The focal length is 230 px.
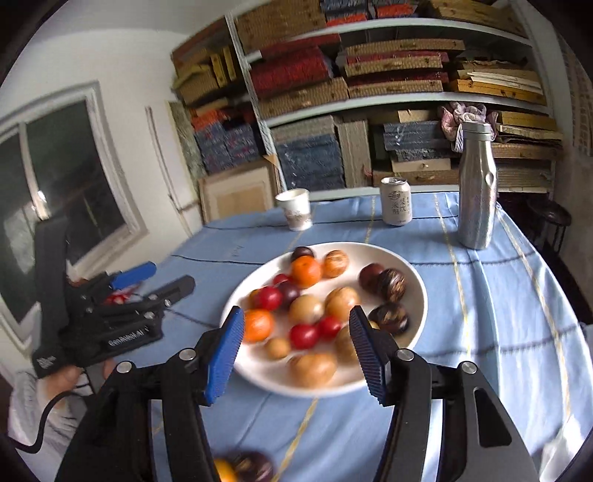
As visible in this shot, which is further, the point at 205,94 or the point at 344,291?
the point at 205,94

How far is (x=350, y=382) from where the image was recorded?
0.580 feet

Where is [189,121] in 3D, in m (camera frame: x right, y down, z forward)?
(-0.835, -1.010, 1.394)

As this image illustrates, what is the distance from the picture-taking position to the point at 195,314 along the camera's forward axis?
35.6 cm

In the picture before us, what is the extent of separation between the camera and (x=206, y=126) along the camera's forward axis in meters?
1.407

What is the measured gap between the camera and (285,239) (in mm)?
507

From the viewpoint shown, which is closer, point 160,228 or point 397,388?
point 397,388

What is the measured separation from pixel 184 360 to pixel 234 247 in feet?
1.588

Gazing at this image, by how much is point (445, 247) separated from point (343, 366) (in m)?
0.271

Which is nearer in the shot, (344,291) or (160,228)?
(344,291)

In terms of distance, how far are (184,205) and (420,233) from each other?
5.080ft

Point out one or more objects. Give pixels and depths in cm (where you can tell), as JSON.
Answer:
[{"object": "window", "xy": [67, 193]}, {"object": "white plate", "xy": [412, 273], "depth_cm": 26.1}]

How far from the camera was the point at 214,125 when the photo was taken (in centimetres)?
139.1

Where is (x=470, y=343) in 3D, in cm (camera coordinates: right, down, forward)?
(18.8, 9.9, 18.2)

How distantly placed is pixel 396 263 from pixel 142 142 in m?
1.601

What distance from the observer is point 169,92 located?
3.917 ft

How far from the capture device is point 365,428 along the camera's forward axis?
15.4 centimetres

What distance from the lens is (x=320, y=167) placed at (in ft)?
4.264
